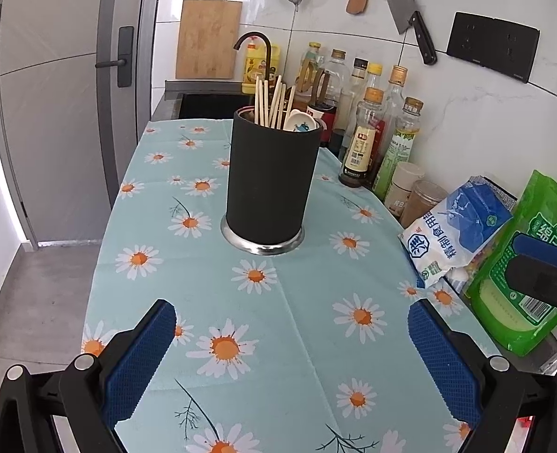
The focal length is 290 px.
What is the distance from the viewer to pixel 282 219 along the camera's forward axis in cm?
35.3

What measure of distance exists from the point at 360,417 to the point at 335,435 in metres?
0.030

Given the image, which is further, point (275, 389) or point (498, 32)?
point (498, 32)

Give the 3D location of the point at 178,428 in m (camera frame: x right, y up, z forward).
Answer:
(-0.084, -0.164, 0.183)

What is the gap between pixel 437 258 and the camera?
0.360 meters

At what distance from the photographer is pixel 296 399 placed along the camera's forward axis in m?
0.222

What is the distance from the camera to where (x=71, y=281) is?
1.239 meters

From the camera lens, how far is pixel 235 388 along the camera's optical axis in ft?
0.735

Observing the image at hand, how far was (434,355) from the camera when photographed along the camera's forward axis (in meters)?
0.083

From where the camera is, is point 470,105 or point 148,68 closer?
point 470,105

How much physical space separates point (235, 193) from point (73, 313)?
4.246 ft

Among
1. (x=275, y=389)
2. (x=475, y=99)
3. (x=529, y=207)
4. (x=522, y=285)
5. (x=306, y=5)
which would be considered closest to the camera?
(x=522, y=285)

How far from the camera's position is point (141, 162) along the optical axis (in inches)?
20.74

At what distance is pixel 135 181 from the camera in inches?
18.47

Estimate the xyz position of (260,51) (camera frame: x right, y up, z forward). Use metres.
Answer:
(-0.084, 0.727, 1.050)

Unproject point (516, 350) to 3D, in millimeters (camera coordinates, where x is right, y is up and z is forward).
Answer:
(307, -165, 257)

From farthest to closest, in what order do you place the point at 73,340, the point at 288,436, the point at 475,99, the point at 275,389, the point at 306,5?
the point at 73,340 > the point at 306,5 > the point at 475,99 > the point at 275,389 > the point at 288,436

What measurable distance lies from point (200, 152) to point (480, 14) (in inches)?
24.01

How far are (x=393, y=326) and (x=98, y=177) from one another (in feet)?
4.827

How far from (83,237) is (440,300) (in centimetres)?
175.3

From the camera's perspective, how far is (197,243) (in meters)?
0.367

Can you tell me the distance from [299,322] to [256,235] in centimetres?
12.2

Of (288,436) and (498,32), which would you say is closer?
(288,436)
